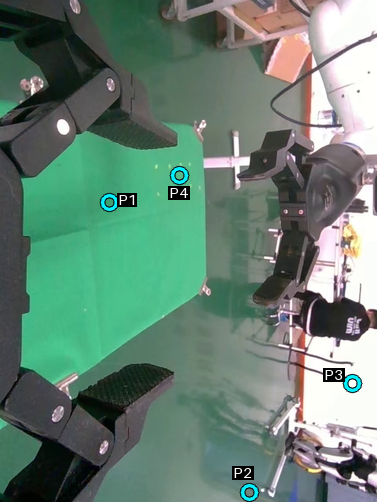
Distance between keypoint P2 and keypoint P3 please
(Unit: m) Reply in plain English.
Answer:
Looks like 1.85 metres.
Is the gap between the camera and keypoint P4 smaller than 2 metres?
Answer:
yes
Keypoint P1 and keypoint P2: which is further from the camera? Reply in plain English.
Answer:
It's keypoint P2.
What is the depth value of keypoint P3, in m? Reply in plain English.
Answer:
I'd say 4.43 metres.
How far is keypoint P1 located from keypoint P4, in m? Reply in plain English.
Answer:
Around 0.33 metres, point to point.
